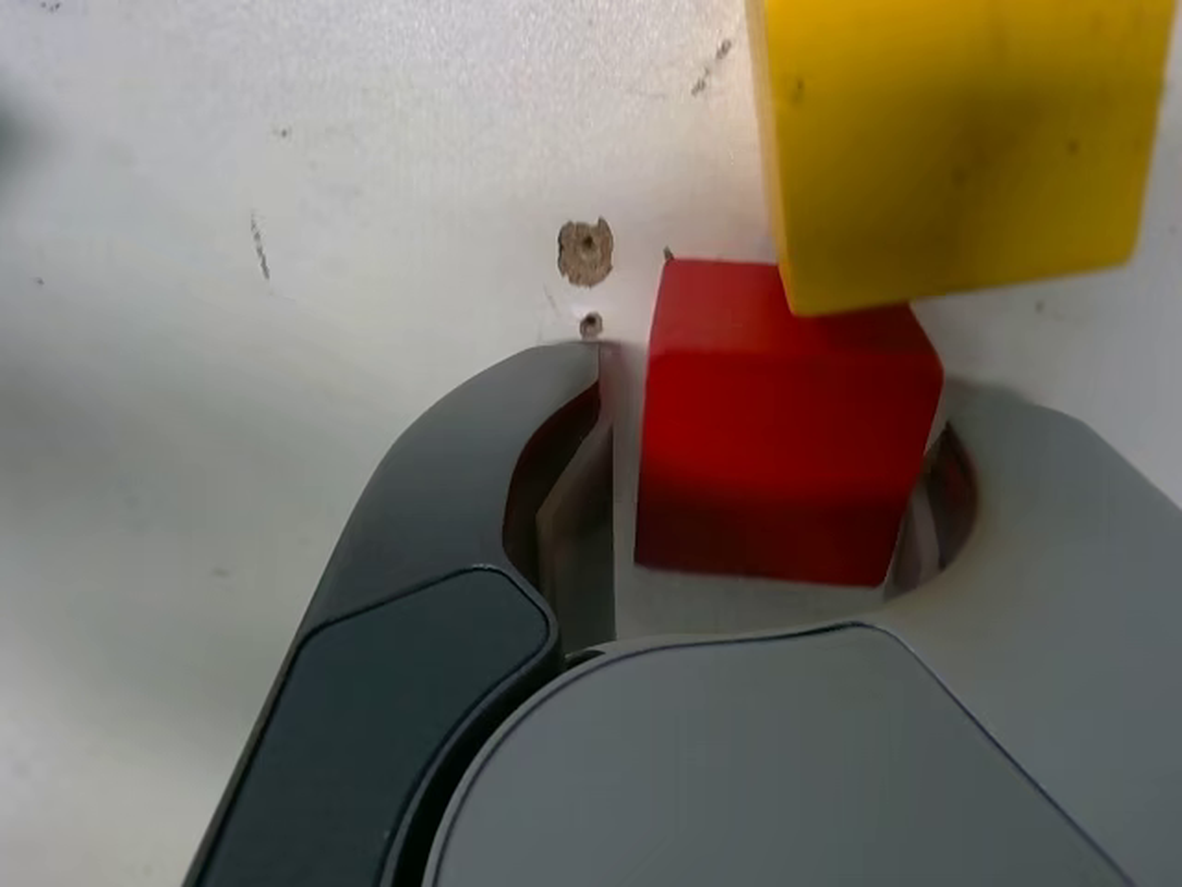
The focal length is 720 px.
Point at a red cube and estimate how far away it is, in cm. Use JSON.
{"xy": [776, 433], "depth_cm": 10.0}
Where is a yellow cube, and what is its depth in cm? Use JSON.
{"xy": [952, 141], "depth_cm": 7.9}
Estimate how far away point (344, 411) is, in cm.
15.9
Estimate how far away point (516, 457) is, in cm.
9.2
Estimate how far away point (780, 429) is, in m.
0.100
